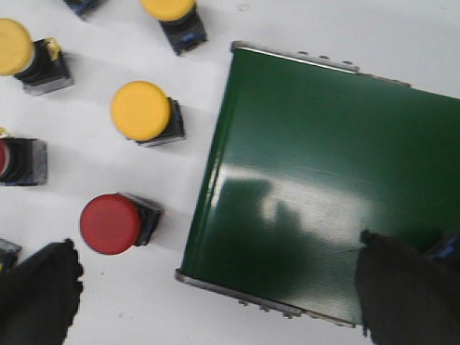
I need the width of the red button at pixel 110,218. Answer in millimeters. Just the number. 38
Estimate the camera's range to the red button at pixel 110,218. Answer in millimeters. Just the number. 285
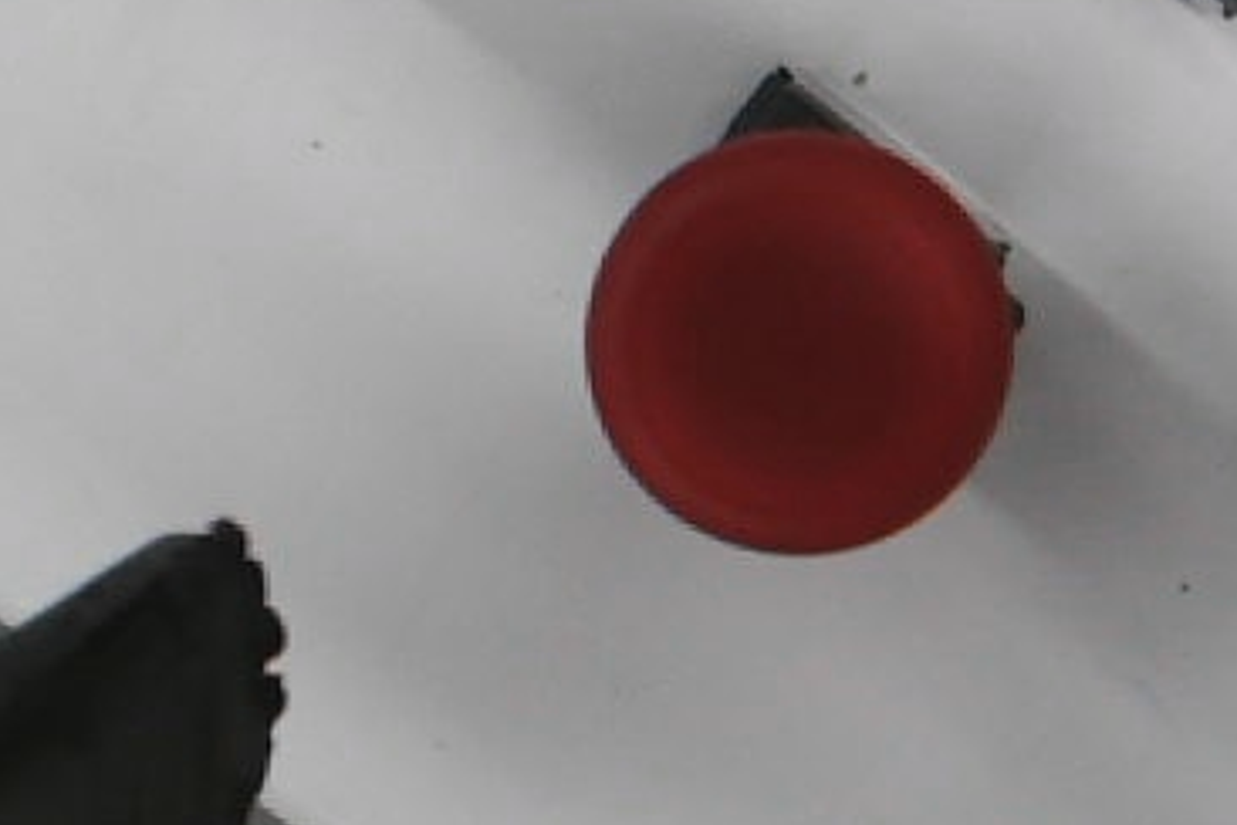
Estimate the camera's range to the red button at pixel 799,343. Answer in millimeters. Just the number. 146
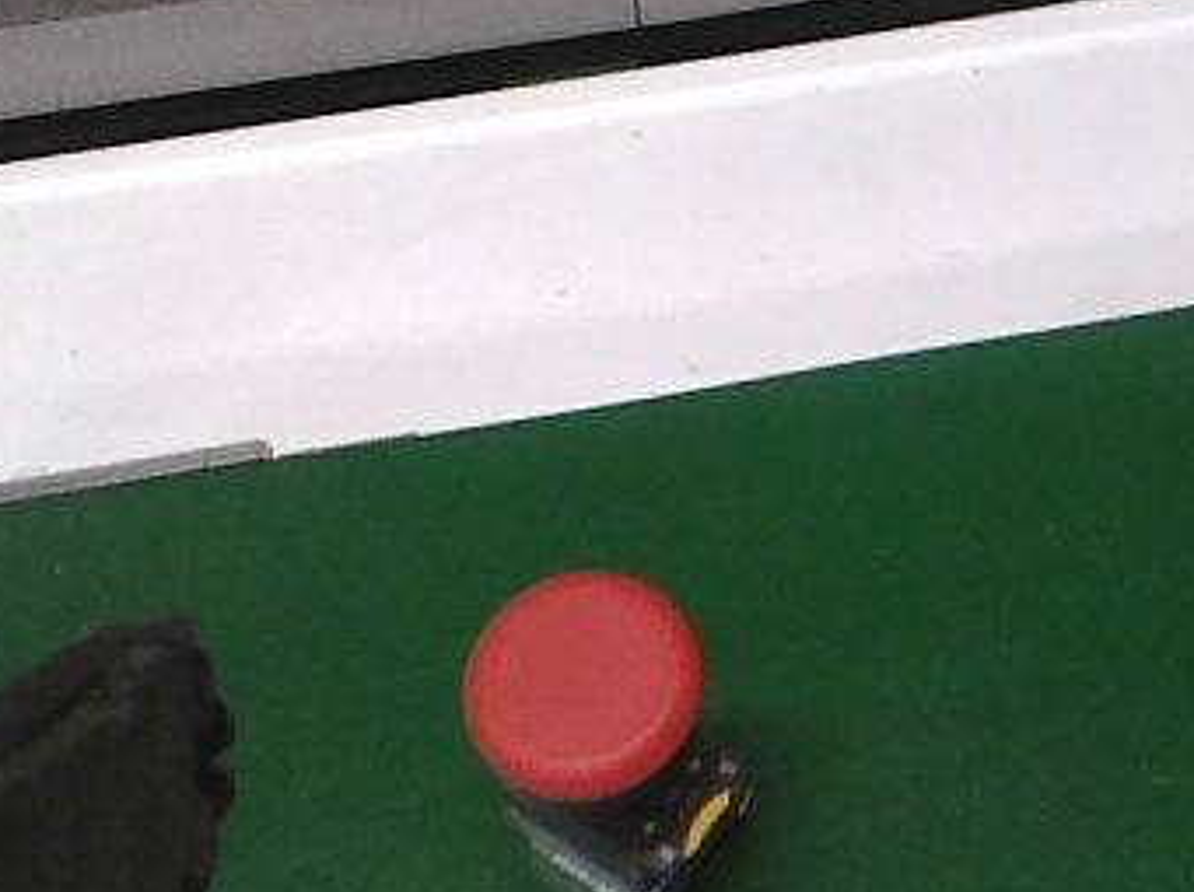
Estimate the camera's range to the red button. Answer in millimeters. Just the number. 291
